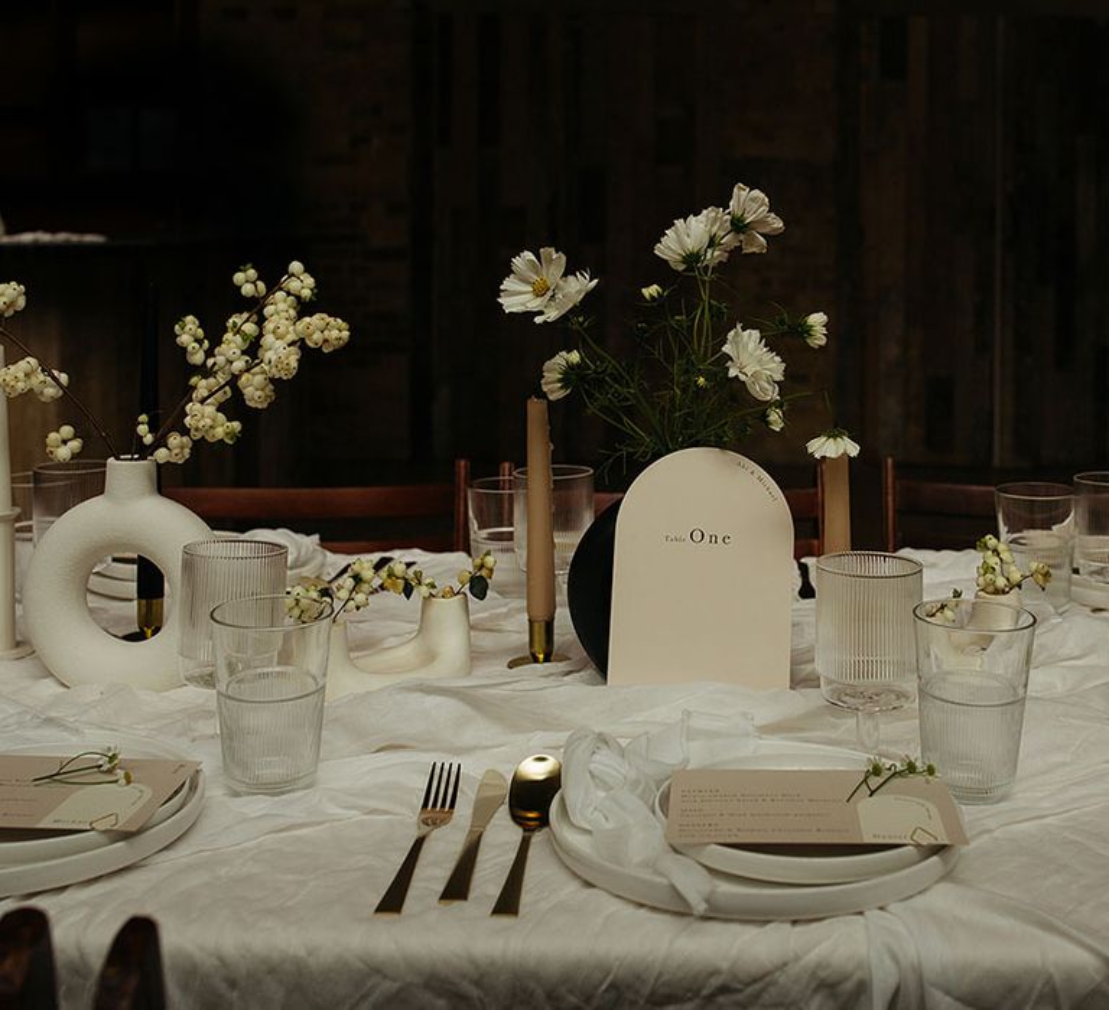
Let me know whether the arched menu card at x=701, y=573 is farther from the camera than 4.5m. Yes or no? No
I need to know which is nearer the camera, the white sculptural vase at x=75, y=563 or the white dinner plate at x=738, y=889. The white dinner plate
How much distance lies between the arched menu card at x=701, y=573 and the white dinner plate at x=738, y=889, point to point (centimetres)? 47.7cm
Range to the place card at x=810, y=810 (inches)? 62.2in
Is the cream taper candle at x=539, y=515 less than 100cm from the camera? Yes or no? No
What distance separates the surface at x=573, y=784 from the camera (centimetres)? 162.6cm
